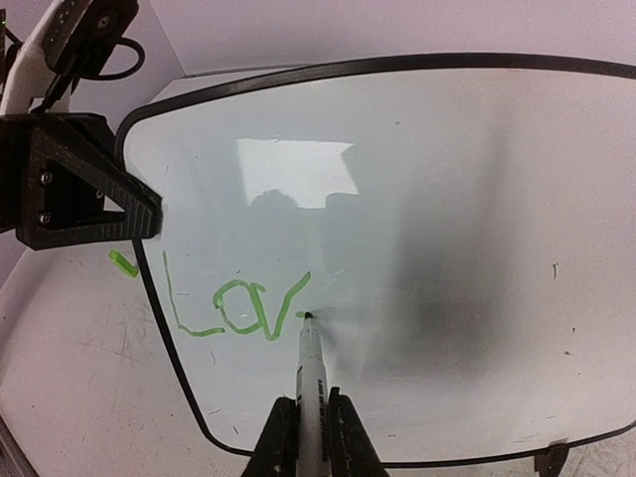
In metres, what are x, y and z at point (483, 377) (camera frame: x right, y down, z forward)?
(0.081, 0.064, 0.138)

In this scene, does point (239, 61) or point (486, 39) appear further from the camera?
point (239, 61)

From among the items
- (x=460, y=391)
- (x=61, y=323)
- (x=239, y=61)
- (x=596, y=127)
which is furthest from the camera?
(x=239, y=61)

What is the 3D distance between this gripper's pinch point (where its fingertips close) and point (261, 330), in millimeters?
65

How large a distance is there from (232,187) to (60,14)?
124 millimetres

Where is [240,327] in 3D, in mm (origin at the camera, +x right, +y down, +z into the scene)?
(-33, 41, 155)

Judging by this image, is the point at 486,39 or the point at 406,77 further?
the point at 486,39

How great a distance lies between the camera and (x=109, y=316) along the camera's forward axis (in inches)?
12.89

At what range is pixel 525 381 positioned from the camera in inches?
5.29

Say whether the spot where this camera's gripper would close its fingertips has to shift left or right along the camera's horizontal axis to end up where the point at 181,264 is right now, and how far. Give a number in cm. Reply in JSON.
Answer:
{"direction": "left", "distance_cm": 6.2}

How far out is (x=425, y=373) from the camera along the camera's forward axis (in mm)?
143

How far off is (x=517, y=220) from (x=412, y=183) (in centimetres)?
4.3

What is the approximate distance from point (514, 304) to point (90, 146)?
0.657 ft

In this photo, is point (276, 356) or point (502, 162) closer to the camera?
point (502, 162)

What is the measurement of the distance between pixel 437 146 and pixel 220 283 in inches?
4.17

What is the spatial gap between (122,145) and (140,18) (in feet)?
2.271

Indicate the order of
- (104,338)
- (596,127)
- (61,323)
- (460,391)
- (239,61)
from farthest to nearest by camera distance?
(239,61) > (61,323) > (104,338) > (460,391) > (596,127)

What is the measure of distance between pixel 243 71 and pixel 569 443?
76.8 cm

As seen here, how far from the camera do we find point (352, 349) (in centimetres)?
14.6

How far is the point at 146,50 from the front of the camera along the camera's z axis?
0.628 metres

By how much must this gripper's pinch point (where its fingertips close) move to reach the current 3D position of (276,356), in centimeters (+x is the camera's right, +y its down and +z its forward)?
(-1.8, 0.4, 6.3)

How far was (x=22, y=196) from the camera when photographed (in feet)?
0.418

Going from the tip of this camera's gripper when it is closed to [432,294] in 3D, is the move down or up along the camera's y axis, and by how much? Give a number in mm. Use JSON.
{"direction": "up", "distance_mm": 30}

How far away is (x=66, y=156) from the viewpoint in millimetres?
124

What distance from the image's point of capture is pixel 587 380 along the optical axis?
0.417 ft

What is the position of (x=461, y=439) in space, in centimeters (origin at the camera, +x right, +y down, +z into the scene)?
(8.1, 10.7, 15.1)

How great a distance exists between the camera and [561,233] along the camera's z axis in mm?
109
